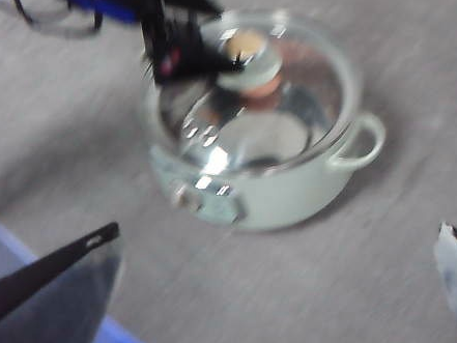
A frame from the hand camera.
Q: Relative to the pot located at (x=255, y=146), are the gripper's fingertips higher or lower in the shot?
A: Lower.
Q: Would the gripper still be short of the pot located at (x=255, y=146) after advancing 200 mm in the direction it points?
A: Yep.
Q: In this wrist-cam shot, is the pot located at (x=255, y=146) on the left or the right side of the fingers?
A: left
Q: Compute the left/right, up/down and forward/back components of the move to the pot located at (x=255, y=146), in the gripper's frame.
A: 30 mm left; 138 mm down; 420 mm forward.
